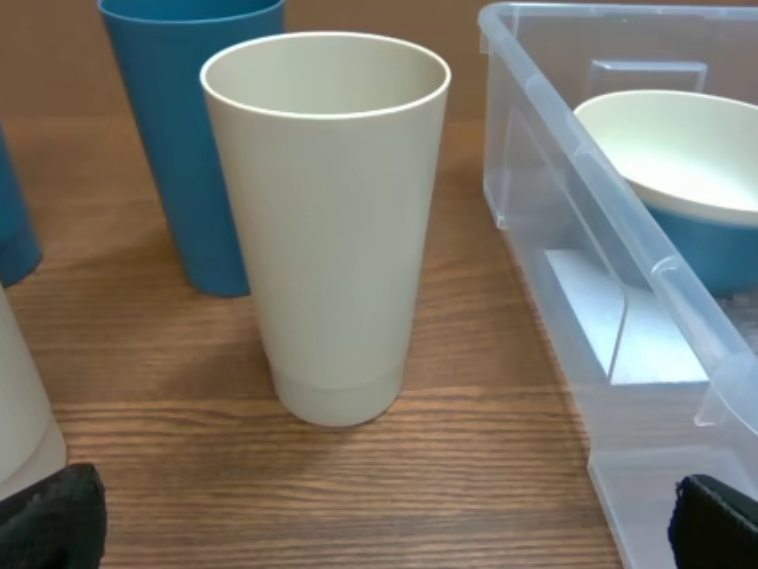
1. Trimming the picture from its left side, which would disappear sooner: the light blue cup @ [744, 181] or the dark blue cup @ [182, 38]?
The dark blue cup
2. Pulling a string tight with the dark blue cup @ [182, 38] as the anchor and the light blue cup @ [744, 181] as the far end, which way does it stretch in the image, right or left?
Right
